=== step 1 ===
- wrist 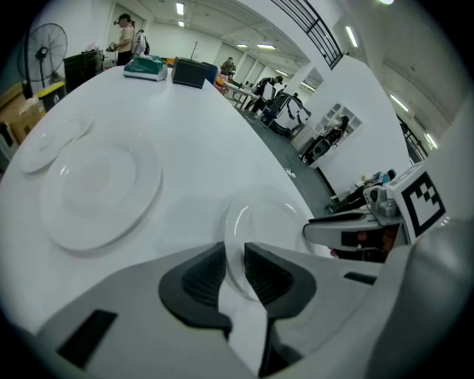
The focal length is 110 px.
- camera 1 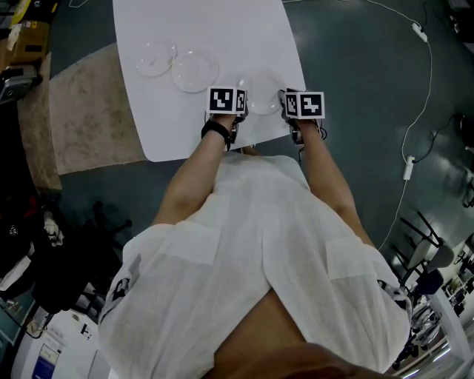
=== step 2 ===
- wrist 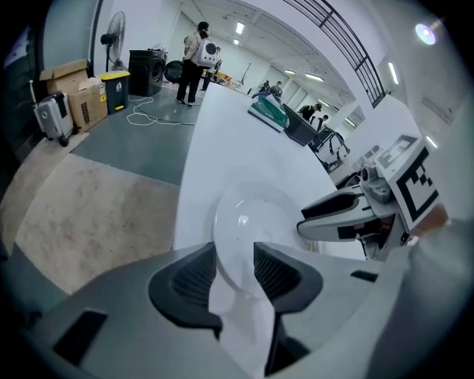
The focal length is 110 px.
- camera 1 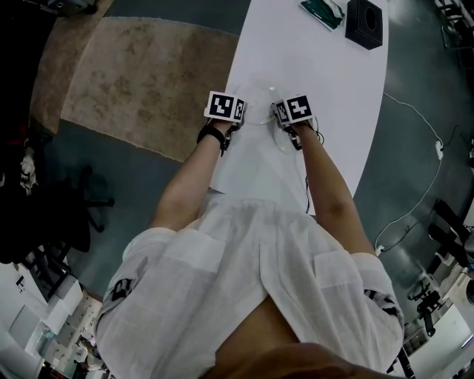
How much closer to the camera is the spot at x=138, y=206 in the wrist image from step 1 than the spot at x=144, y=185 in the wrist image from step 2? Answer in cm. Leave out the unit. 65.4
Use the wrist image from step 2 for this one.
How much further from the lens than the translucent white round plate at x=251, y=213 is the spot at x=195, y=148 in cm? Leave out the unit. 4.0
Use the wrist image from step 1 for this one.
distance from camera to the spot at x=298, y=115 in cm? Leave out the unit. 267.3
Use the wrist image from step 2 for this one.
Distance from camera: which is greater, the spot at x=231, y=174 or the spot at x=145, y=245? spot at x=145, y=245
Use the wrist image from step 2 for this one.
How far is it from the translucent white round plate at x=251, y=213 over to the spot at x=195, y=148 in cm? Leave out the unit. 13.1
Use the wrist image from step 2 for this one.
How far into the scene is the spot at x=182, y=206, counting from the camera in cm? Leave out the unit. 11.6
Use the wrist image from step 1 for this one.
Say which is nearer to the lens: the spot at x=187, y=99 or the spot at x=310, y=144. spot at x=187, y=99
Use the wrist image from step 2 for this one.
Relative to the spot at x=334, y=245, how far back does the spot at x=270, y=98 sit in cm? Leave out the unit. 18.2
